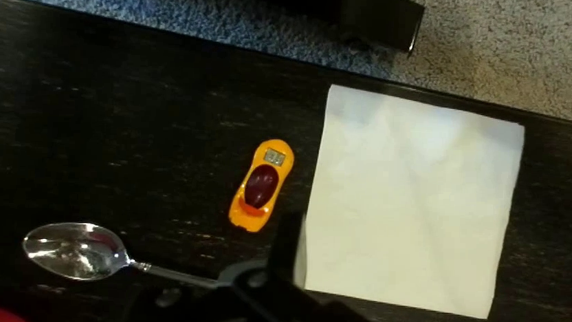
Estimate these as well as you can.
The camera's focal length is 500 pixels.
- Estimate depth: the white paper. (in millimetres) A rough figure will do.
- 413 mm
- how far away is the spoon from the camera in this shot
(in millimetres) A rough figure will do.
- 375 mm
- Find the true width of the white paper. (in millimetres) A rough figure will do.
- 165 mm
